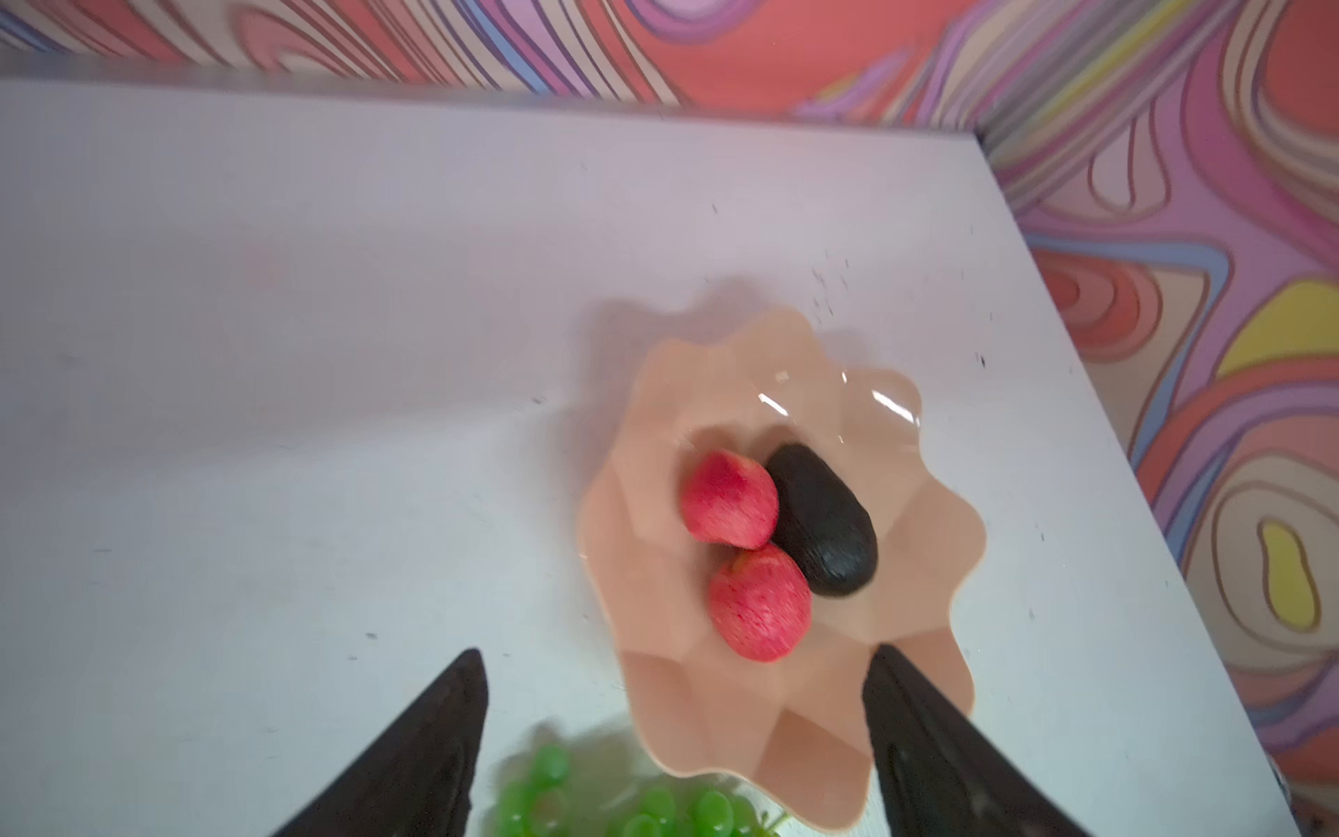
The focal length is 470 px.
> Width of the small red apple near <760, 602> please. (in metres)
0.054 m
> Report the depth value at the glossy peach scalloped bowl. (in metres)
0.255 m
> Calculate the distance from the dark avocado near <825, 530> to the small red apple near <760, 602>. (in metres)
0.057 m
